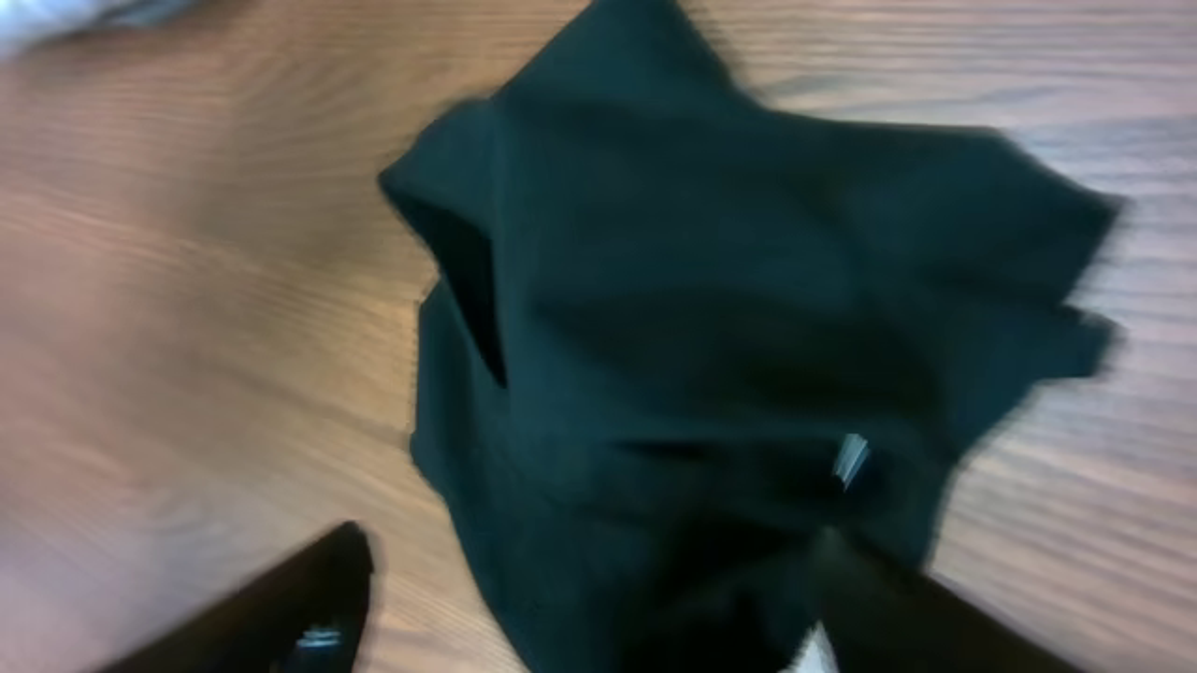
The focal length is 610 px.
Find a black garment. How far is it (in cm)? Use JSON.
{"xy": [750, 281], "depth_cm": 21.9}
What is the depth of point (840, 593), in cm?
8.5
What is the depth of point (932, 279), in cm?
20.4
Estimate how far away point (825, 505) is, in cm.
21.5
